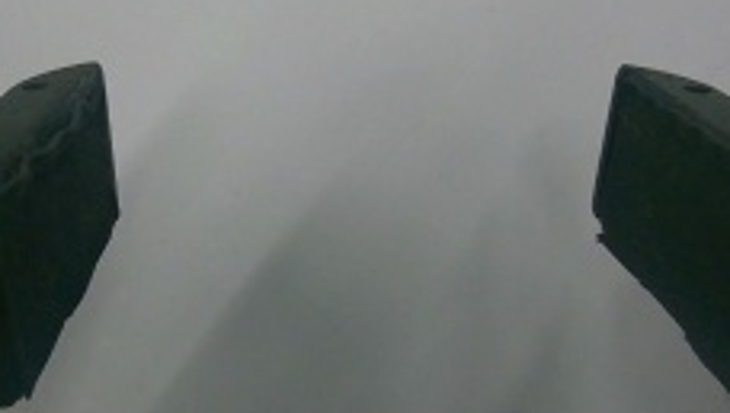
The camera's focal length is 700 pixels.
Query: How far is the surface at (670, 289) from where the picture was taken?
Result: 9.3 cm
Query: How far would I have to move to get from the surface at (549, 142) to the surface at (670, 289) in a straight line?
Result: 4.4 cm
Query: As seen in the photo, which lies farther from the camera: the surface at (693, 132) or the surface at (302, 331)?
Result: the surface at (302, 331)
